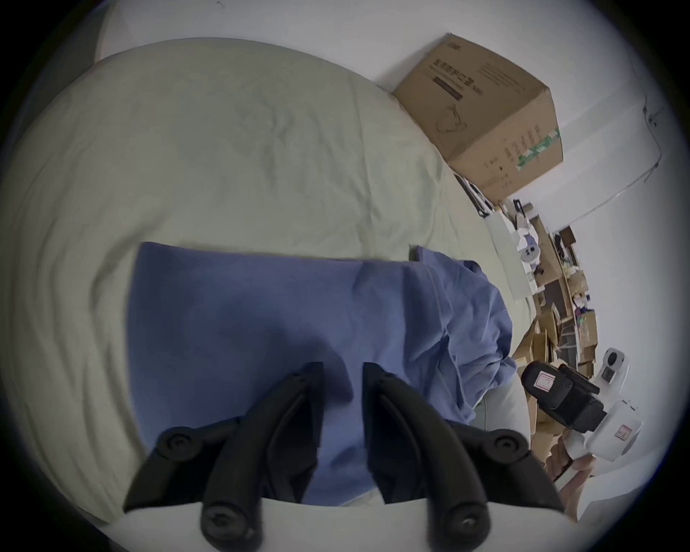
Of the two, the point at [506, 212] and the point at [392, 152], which is closest to the camera?
(A) the point at [392, 152] (B) the point at [506, 212]
A
The point at [257, 274] to the point at [392, 152], how far?
(A) 33.8 cm (B) 20.8 cm (C) 55.0 cm (D) 89.6 cm
A
What's the distance to the point at [254, 117] from the camera position?
(A) 4.2 cm (B) 18.7 cm (C) 39.4 cm (D) 8.9 cm
B
